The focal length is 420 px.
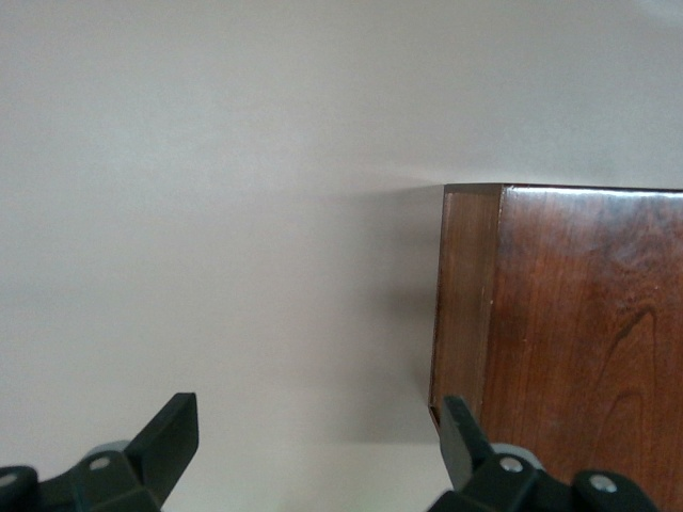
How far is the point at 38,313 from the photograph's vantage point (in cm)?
61.6

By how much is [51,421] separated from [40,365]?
0.311ft

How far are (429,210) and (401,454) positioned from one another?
39.4cm

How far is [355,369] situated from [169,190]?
0.383m

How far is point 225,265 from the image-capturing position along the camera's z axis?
0.609 metres

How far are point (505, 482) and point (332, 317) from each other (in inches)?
20.89

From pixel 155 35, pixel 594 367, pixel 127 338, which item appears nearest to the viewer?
pixel 594 367

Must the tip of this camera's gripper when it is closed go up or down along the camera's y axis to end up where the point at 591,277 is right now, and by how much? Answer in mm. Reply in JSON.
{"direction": "up", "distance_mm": 45}

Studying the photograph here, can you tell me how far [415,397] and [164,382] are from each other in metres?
0.392

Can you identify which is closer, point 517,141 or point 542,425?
point 542,425

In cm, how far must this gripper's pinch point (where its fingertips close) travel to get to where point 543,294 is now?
31.4

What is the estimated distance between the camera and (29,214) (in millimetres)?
592

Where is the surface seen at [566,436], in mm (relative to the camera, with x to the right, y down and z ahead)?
(231, 184, 428)

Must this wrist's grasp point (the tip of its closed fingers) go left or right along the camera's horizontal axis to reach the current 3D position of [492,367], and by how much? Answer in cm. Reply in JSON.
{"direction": "right", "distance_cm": 15.8}

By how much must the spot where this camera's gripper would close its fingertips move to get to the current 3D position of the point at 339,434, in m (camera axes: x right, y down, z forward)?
(0.002, 0.216, 0.494)

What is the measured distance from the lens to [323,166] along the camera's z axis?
1.925ft

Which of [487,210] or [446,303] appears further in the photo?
[446,303]

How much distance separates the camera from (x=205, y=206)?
0.594m

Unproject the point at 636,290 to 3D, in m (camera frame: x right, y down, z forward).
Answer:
(0.286, 0.029, 0.402)

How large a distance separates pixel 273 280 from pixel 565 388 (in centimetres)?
39.7

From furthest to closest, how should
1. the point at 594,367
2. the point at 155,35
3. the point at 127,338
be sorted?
the point at 127,338 > the point at 155,35 > the point at 594,367

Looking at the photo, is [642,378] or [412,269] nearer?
[642,378]

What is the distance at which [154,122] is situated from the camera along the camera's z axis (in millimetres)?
573

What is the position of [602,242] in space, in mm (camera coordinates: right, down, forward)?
(247, -17, 393)

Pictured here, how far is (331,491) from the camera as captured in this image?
0.676 m

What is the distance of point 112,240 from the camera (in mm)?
600

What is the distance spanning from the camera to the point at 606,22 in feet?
1.831
